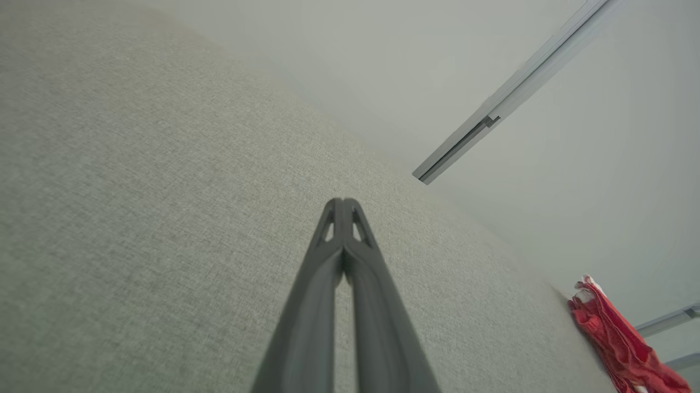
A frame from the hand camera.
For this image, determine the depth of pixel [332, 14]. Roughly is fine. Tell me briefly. 60 cm, roughly.
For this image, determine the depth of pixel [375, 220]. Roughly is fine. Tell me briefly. 28 cm, roughly.
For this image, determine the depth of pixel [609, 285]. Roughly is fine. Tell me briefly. 89 cm, roughly.
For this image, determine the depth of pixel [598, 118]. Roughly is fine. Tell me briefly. 62 cm, roughly.
